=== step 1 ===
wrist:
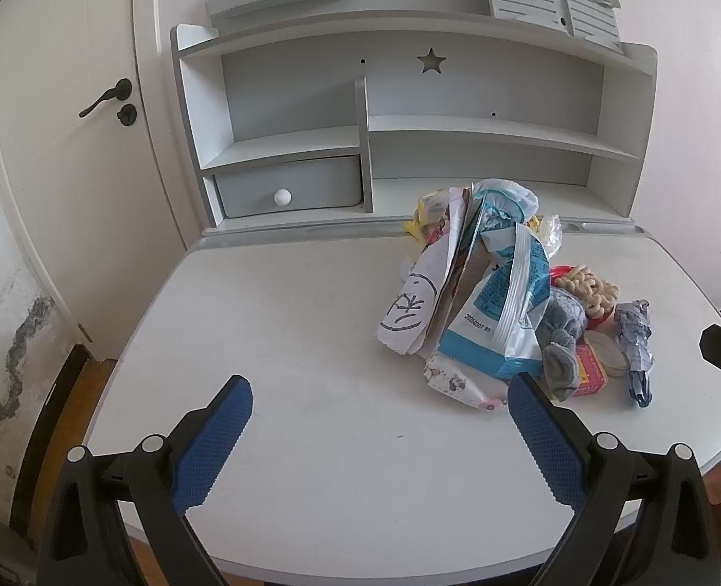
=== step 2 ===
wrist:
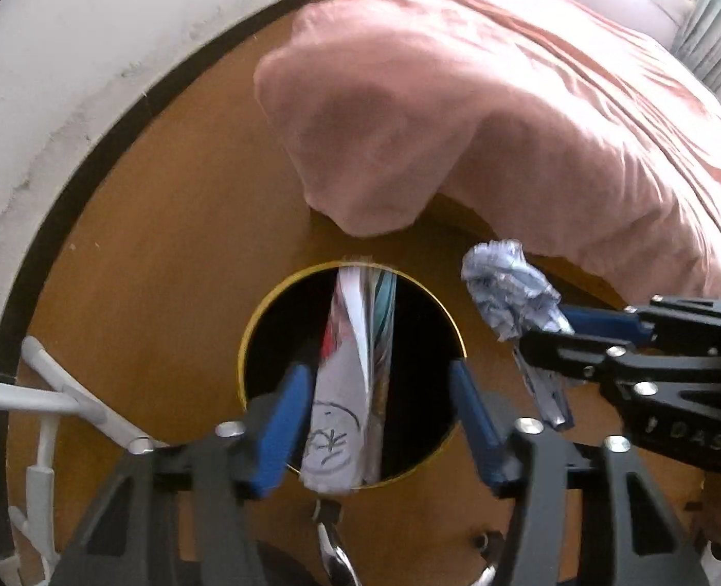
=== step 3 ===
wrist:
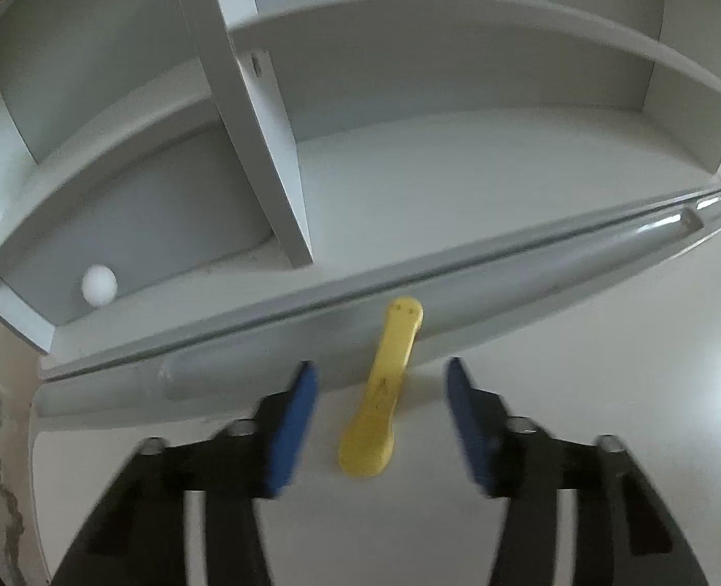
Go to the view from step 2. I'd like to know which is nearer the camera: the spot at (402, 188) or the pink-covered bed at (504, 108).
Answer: the pink-covered bed at (504, 108)
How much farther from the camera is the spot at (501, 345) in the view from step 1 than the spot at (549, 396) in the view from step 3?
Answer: 72 mm
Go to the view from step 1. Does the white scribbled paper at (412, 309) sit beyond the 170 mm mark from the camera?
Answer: yes
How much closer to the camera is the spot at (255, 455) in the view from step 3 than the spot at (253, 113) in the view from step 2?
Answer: 615 mm
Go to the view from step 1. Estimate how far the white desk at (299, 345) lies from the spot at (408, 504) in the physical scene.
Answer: 160 mm
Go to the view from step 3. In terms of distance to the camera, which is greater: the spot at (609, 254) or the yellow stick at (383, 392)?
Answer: the spot at (609, 254)
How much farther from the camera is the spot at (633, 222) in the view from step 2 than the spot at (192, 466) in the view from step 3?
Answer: 189 mm
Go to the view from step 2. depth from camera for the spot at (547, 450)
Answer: 63 mm
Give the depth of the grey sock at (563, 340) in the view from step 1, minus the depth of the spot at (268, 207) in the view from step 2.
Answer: -403 mm
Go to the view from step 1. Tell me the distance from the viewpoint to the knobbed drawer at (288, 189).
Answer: 441 mm
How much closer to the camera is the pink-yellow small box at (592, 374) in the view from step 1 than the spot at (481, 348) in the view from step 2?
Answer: 377 mm
